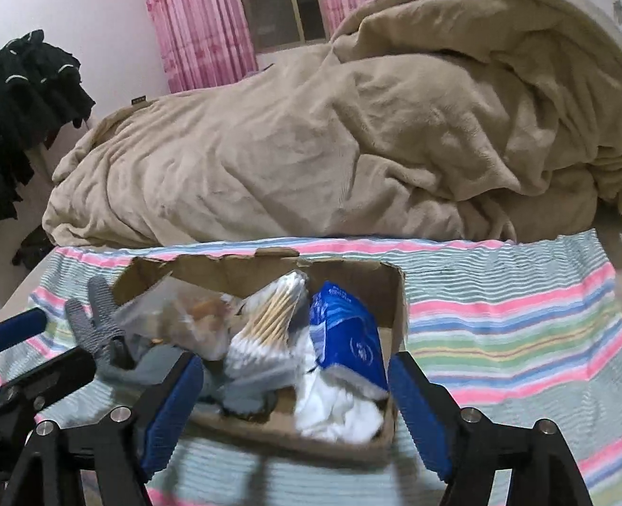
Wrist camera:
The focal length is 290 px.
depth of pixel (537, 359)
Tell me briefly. The z-distance from the camera to pixel (537, 359) is 19 cm.
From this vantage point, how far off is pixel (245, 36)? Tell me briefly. Measured from the camera, pixel (245, 36) is 205 cm away.
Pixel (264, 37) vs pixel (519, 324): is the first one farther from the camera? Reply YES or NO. YES
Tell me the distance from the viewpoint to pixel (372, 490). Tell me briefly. The distance between the lens and pixel (372, 490) is 14 cm.
